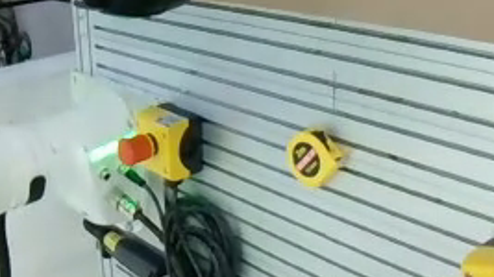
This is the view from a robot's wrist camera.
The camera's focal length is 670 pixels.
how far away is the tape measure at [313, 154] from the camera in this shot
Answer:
Maybe 706 mm.
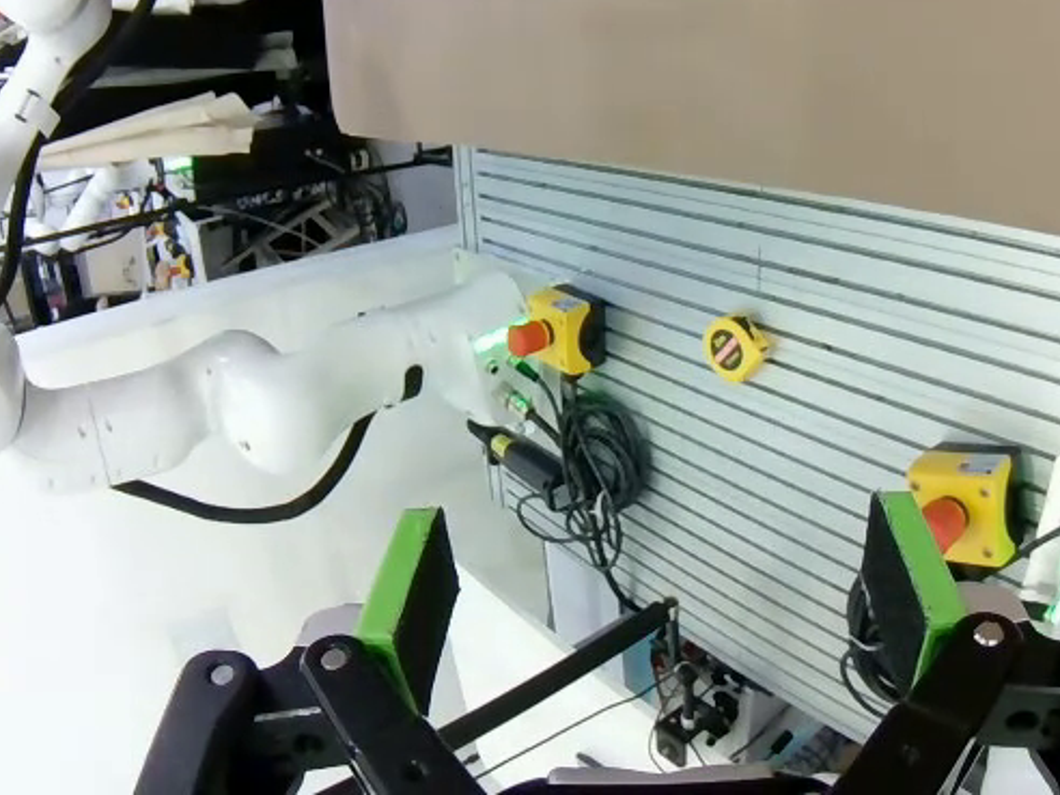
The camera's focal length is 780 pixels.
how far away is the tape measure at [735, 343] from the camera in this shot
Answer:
Maybe 706 mm.
